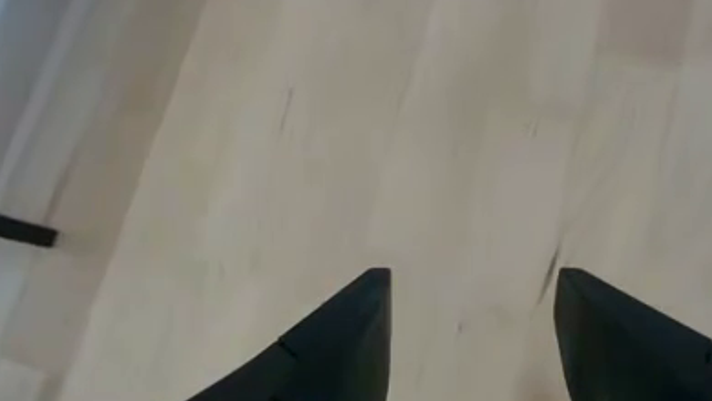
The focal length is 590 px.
[INFO] d(the point at (x=389, y=183), the point at (x=579, y=181)) (centimeters): 10.1
[INFO] depth of the point at (x=519, y=42) (centimeters): 32.4
[INFO] farther from camera (the point at (x=389, y=183) vs the point at (x=174, y=20)): point at (x=174, y=20)
